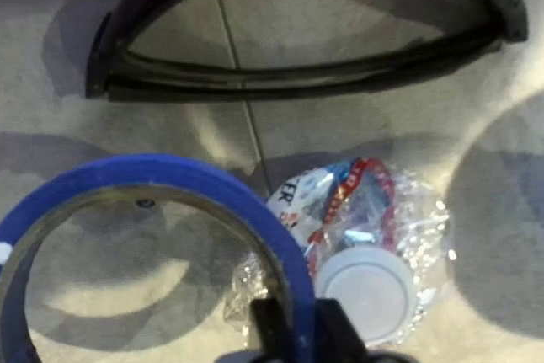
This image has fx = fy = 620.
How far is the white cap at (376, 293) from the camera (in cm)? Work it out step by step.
Physical size ≈ 2.8 cm
Edge pixels: (335, 254), (407, 323)
Size in pixels = √((407 - 335)² + (323 - 254)²) = 100 px
Distance = focal length × physical size / size in pixels = 620 × 2.8 / 100 = 17.4 cm
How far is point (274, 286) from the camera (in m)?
0.171
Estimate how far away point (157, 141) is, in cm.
21.7
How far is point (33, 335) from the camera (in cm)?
24.7
